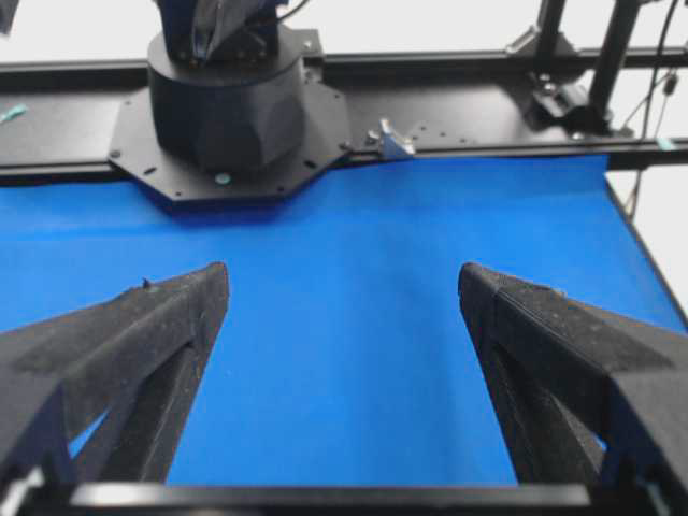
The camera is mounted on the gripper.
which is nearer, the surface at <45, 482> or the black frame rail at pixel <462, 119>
the surface at <45, 482>
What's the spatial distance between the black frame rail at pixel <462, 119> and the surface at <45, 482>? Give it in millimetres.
about 583 mm
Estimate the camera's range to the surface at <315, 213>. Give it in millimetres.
about 528 mm
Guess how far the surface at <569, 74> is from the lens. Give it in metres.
about 0.690 m
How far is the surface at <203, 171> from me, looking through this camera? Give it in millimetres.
about 527 mm
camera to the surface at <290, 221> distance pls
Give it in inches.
about 20.6 in
